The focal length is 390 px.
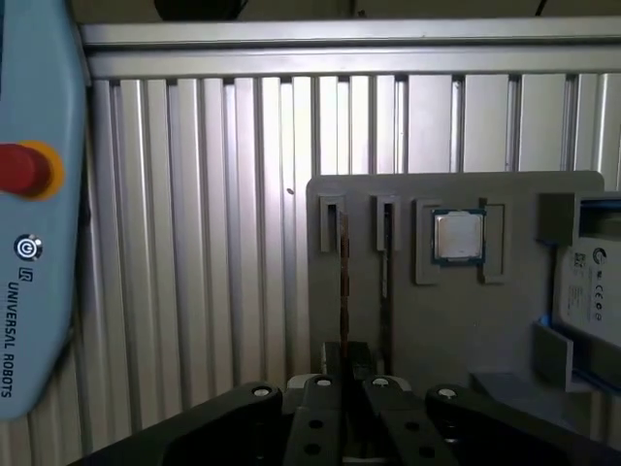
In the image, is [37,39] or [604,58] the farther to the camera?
[604,58]

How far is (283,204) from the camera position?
0.893ft

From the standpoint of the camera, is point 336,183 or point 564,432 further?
point 336,183

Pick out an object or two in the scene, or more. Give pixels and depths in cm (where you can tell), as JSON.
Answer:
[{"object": "ram", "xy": [342, 282]}, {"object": "blue pendant", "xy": [39, 194], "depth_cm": 23.8}, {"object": "gray holder", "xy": [505, 331], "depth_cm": 27.3}, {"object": "square silver chip", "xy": [458, 236], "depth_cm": 25.5}, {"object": "hard drive", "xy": [587, 282], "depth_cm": 23.3}, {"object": "table", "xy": [195, 244], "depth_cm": 27.5}]

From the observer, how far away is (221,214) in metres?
0.27

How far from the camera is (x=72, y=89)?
9.28 inches

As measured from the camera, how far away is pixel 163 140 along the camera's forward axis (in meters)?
0.27

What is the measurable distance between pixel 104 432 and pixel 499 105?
376 millimetres

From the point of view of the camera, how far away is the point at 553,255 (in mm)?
267

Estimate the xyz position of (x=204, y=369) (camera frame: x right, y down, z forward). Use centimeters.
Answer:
(-7.9, 9.8, 28.4)

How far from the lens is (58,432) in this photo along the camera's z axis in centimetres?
29.0

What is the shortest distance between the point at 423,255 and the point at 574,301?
0.324 feet

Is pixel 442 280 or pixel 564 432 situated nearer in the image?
pixel 564 432

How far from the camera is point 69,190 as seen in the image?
0.24 m

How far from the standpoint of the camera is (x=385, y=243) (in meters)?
0.25

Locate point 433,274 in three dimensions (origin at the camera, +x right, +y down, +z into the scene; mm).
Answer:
(83, 25, 261)

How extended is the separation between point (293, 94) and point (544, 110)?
0.17 m

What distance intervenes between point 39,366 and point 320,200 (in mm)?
217
